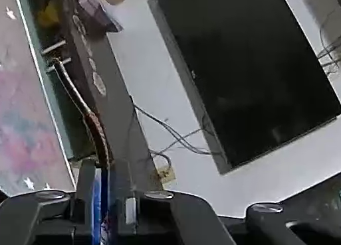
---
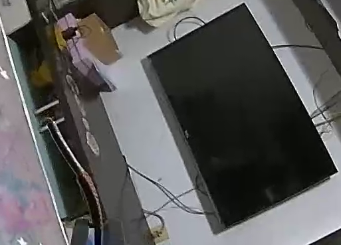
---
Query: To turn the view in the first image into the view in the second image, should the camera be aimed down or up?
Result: up
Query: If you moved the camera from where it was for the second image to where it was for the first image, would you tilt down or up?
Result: down
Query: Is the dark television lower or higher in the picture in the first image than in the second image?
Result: higher
